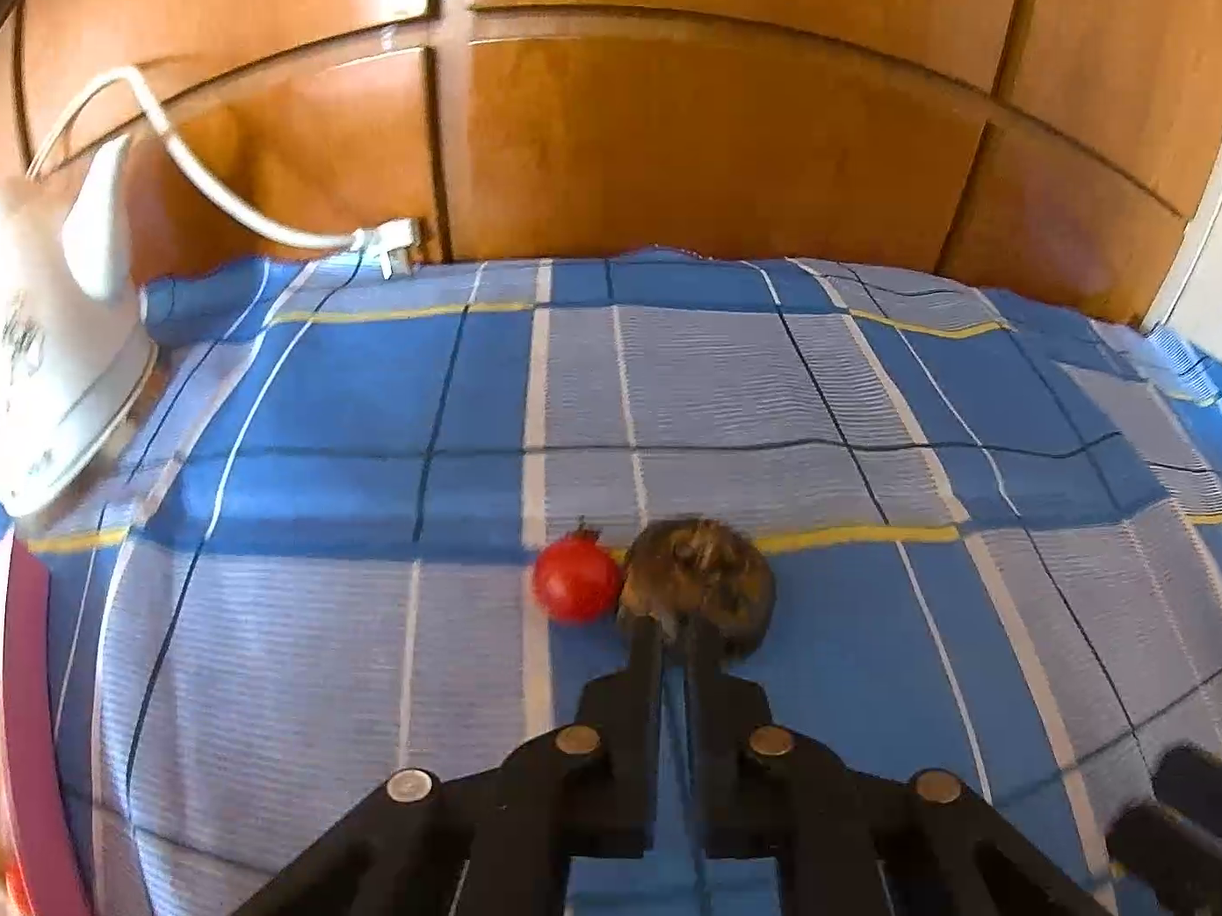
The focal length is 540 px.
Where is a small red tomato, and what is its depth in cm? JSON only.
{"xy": [576, 579], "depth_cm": 14.6}
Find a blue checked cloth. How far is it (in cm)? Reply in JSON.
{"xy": [1055, 551], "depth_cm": 20.2}
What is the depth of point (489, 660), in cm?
14.8
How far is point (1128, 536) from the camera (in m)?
0.216
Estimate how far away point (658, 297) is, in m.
0.287
